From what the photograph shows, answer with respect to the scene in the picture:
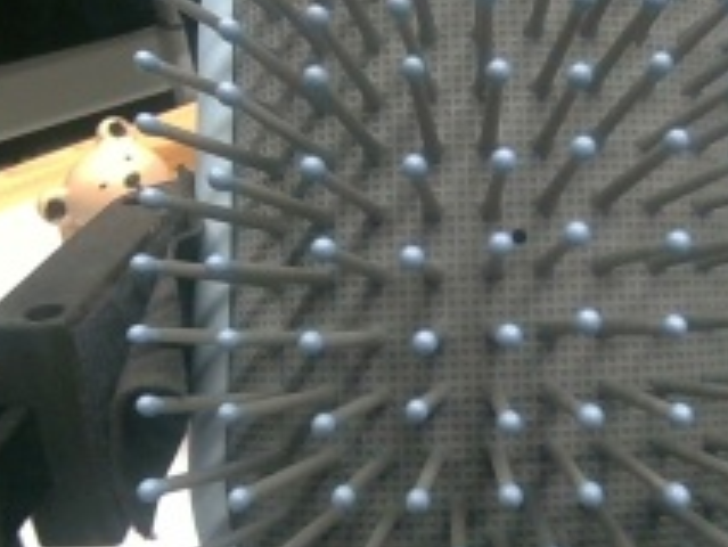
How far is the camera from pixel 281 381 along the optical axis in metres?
0.092

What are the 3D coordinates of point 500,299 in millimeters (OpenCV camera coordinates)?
(17, 3, 89)

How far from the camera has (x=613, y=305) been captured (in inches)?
3.50

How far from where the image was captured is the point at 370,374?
9.0 centimetres

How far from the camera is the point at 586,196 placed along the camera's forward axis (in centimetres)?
9.1

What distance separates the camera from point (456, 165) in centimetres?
9.1

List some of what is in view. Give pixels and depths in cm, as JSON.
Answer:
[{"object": "bristles", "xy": [500, 295], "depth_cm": 8.9}]

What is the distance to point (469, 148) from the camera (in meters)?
0.091

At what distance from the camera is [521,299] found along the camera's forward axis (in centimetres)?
8.9

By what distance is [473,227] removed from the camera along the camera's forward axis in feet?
0.294

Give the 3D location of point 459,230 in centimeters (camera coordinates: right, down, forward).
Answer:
(1.2, -0.5, 9.0)
